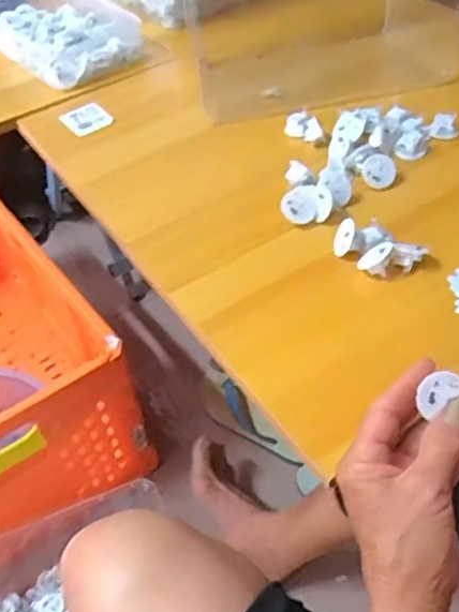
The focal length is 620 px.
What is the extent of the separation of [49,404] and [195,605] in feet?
1.453

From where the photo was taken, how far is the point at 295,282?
54.3 cm

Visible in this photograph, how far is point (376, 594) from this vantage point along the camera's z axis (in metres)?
0.327

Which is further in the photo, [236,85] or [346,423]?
[236,85]

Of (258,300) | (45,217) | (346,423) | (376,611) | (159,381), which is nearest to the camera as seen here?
(376,611)

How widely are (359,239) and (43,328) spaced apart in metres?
0.805

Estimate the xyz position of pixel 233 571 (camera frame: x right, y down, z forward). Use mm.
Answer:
(2, 170, 384)

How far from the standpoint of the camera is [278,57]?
85.3 cm

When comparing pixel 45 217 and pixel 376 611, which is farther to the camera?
pixel 45 217

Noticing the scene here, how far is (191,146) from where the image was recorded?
2.307 feet

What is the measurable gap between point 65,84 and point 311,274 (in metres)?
0.459

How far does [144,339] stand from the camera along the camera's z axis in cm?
113.5

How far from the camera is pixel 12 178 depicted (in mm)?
1322

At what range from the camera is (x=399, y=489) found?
1.107ft

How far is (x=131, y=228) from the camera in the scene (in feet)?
1.982

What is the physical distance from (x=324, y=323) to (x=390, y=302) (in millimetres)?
59

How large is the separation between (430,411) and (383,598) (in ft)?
0.386

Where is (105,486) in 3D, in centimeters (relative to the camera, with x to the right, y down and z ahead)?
(-18.3, 26.7, 89.2)

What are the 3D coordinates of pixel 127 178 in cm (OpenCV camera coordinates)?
(-10.9, -13.5, 66.4)

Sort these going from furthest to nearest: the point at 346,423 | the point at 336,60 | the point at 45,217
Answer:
the point at 45,217
the point at 336,60
the point at 346,423

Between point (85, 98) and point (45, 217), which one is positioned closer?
point (85, 98)

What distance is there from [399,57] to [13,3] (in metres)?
0.566

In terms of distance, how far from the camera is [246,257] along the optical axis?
568 millimetres
